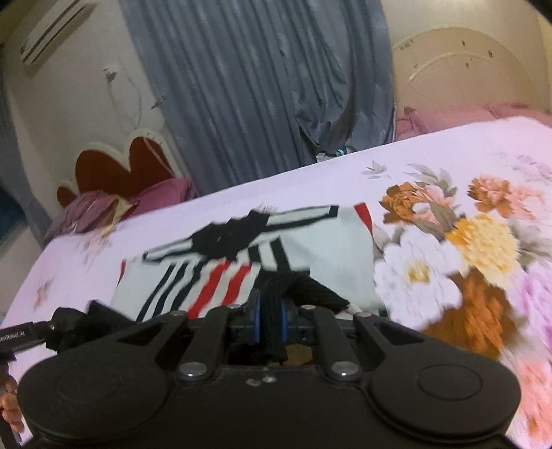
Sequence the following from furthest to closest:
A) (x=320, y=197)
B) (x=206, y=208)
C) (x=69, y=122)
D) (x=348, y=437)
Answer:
(x=69, y=122) > (x=206, y=208) > (x=320, y=197) > (x=348, y=437)

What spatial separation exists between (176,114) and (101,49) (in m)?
0.869

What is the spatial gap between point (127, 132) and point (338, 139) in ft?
4.797

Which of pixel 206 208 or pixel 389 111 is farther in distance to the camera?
pixel 389 111

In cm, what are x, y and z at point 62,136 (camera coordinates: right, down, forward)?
(-178.0, -84.8, 155.2)

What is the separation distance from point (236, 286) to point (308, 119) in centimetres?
133.1

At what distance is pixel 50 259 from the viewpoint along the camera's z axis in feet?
2.181

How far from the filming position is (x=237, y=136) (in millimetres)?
1525

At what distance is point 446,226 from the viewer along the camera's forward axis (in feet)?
1.009

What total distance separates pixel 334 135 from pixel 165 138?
3.670ft

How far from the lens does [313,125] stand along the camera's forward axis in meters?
1.414

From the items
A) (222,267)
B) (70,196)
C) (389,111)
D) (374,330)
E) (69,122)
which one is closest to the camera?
(374,330)

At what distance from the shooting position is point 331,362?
0.060 m

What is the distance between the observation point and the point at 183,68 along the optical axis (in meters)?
1.265

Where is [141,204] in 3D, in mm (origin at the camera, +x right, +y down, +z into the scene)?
(-913, -214, 1668)

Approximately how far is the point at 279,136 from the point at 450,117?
112.2cm

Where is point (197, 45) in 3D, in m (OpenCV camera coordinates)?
(-0.423, -1.118, 1.178)

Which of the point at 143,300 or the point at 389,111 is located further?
the point at 389,111

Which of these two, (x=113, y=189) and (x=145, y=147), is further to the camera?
(x=113, y=189)

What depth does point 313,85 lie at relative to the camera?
129.3cm

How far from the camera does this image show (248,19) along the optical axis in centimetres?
108.3

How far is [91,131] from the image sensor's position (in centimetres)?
155.1

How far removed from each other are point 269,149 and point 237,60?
1.975ft
